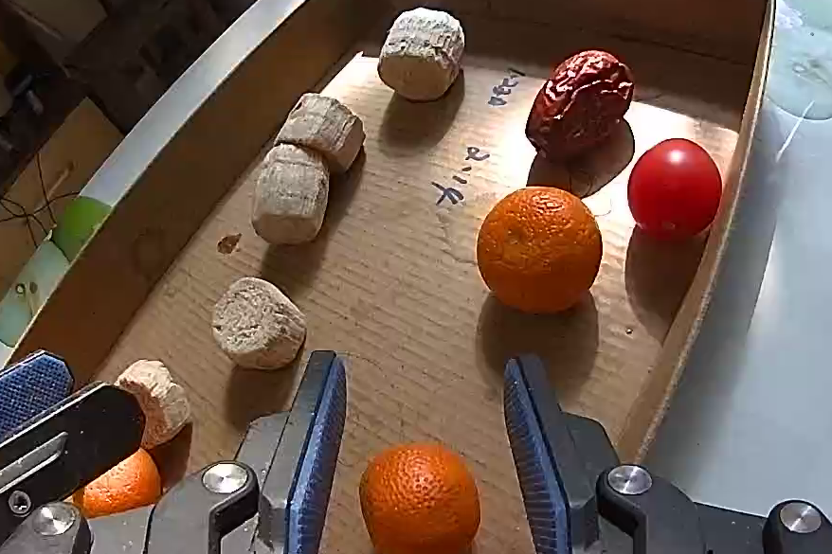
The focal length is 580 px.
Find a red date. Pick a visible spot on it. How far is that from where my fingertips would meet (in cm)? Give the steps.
Where the fingertips would meet: at (424, 376), depth ~ 12.9 cm
Red date: at (583, 98), depth ~ 18.7 cm
Ahead = object depth - fingertip depth = 18.7 - 12.9 = 5.8 cm
Right of the fingertips ~ 5.4 cm
Down from the fingertips ~ -7.6 cm
Straight-line distance = sqrt(ahead**2 + right**2 + down**2) = sqrt(5.8**2 + 5.4**2 + (-7.6)**2) = 11.0 cm
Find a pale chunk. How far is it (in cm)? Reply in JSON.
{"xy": [257, 325], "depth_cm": 17.8}
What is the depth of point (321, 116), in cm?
21.4
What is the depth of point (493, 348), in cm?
16.9
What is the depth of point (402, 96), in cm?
24.4
